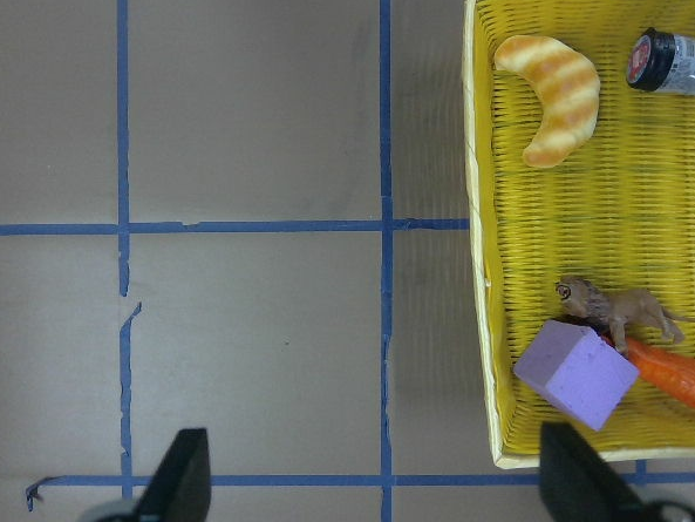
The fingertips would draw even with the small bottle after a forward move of 30 cm.
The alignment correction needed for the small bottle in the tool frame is 26 cm right and 17 cm up.
